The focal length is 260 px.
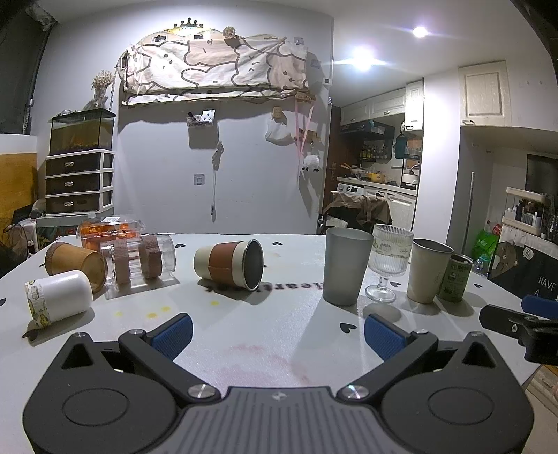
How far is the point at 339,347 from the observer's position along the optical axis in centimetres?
29.9

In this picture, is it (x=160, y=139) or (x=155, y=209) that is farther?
(x=155, y=209)

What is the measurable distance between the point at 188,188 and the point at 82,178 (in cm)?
55.3

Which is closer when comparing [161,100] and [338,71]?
[161,100]

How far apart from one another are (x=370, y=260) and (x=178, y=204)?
110.1cm

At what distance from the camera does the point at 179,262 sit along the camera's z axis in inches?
20.18

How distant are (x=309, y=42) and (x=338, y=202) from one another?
3.158 ft

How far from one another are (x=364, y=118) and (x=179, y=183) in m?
2.565

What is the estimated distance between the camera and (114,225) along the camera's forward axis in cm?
50.9

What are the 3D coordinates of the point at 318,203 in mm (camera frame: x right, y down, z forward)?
(228, -281, 1420)

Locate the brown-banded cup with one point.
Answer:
[230,263]

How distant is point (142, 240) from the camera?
403 millimetres

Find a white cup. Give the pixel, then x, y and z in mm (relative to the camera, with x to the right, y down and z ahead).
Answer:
(59, 297), at (-283, 56, 244)

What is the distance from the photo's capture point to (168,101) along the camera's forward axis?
1.028 meters

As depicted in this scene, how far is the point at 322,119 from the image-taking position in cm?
126.1

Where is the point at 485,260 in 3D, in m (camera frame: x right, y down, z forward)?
(1.500, 0.041, 1.423)

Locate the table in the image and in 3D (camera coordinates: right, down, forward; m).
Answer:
[279, 349], at (0.002, 0.111, 0.290)

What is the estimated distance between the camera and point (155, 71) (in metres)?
0.948

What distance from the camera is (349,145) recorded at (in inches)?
135.99

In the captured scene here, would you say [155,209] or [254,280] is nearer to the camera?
[254,280]
